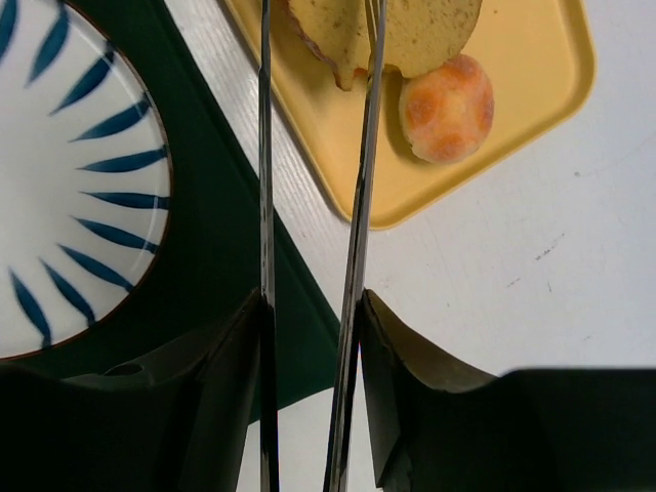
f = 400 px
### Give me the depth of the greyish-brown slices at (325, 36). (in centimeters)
20.1 cm.

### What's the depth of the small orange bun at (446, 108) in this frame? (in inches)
9.4 in.

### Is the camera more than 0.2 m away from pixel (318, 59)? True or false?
True.

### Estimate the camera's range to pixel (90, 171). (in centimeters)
21.8 cm.

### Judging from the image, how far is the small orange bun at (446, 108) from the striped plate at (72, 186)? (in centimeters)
21.7 cm.

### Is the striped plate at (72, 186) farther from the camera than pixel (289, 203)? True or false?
False.

